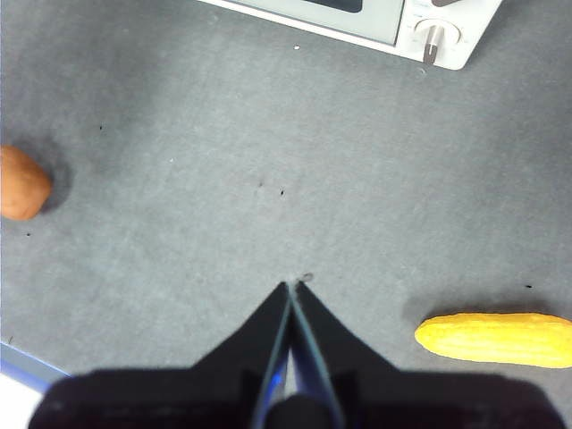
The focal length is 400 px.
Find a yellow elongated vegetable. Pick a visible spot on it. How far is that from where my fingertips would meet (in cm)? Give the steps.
Where the fingertips would meet: at (293, 290), depth: about 13.4 cm
Yellow elongated vegetable: at (525, 339), depth: about 33.3 cm
Ahead = object depth - fingertip depth = 33.3 - 13.4 = 19.9 cm
Right of the fingertips: about 19.1 cm
Down from the fingertips: about 7.8 cm
Straight-line distance = sqrt(ahead^2 + right^2 + down^2) = sqrt(19.9^2 + 19.1^2 + 7.8^2) = 28.7 cm
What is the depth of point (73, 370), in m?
0.421
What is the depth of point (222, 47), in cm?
43.8
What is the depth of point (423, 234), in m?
0.392
